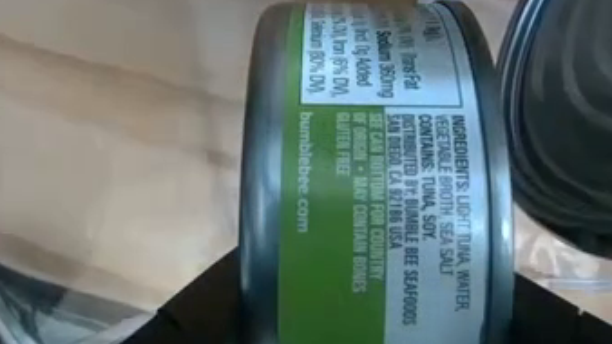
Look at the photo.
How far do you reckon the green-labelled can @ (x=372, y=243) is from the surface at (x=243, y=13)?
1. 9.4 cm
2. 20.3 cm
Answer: 1.
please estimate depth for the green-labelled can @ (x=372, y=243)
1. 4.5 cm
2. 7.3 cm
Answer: 2.
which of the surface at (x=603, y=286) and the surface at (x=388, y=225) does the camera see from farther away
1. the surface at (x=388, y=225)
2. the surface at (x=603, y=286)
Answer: 2.
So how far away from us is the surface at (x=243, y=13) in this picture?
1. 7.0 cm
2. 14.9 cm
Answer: 2.
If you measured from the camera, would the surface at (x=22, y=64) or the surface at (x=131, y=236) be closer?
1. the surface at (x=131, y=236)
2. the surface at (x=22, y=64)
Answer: 2.
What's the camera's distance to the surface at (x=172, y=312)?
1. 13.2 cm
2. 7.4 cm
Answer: 2.
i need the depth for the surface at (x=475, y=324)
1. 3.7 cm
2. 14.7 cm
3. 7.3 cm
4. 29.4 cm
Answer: 3.
